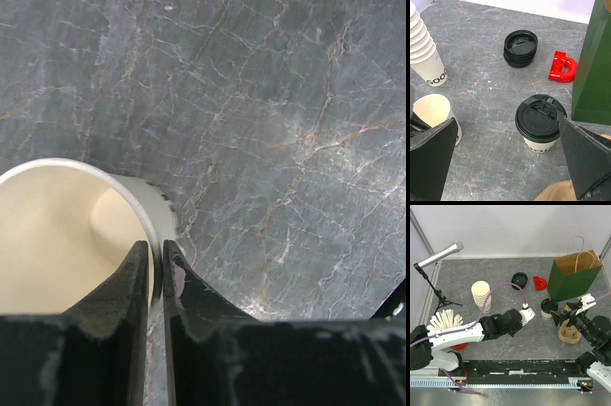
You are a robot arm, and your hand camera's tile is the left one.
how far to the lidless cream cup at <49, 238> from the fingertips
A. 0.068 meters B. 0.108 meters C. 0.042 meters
A. 0.068 meters
